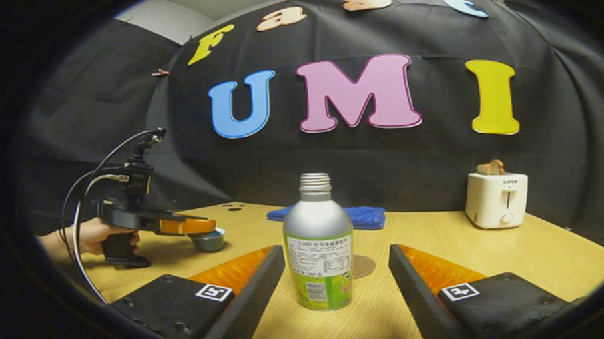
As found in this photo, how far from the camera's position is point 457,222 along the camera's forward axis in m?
0.403

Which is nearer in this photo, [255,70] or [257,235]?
[257,235]

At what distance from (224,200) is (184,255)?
1.869ft

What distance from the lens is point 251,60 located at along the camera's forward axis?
693 millimetres

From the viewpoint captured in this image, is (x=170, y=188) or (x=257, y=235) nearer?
(x=257, y=235)

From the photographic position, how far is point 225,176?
858 mm

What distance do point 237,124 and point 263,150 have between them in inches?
6.44

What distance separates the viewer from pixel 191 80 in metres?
0.705

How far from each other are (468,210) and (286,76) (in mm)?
777

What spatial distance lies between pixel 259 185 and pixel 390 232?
53.1 cm

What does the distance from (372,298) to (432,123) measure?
1.800 feet

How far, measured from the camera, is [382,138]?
1.863 ft

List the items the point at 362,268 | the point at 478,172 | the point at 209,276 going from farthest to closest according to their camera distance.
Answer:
the point at 478,172 > the point at 362,268 > the point at 209,276

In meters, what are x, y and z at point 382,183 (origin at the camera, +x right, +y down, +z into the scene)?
(0.248, 0.048, 0.596)

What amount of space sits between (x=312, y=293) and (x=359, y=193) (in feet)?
1.652

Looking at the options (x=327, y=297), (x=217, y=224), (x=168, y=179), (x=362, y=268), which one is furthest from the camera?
(x=168, y=179)

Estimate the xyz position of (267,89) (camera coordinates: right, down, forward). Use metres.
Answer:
(-0.139, -0.334, 0.681)

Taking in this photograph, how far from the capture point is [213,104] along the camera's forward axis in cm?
76.2

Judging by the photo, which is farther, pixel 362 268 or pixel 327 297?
pixel 362 268

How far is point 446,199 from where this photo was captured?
51.2 centimetres

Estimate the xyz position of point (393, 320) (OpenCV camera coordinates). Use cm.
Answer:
(8.5, 17.8, 13.0)

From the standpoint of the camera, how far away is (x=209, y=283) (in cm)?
8.3

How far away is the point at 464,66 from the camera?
38.9 centimetres
